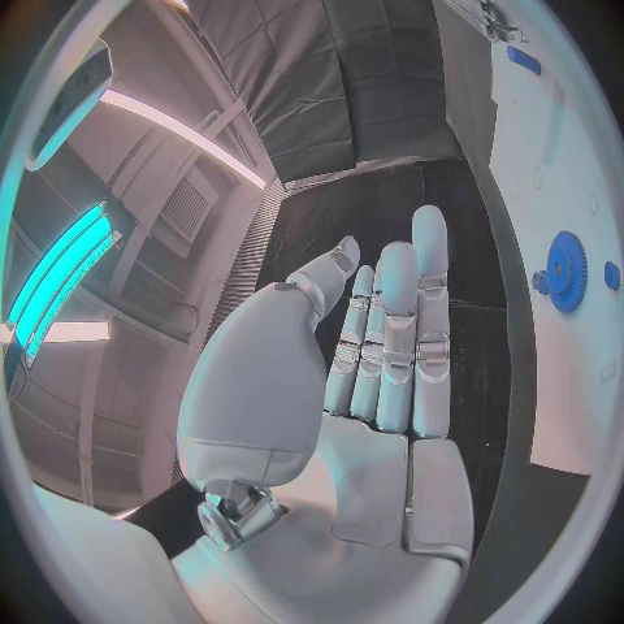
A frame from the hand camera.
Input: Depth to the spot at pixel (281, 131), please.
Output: 3.2ft
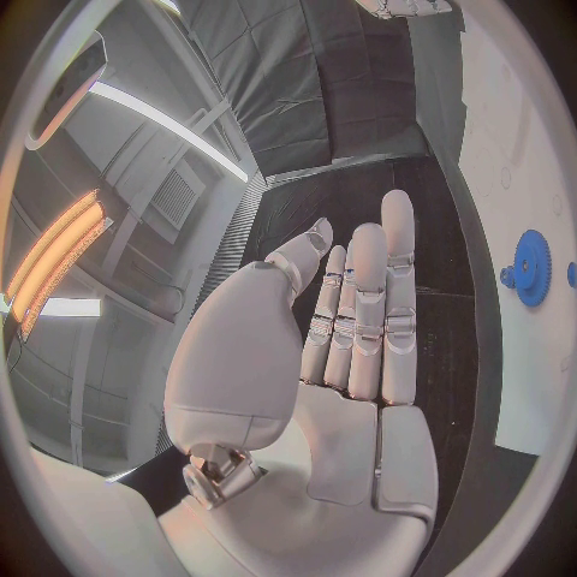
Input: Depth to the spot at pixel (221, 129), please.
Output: 6.1ft
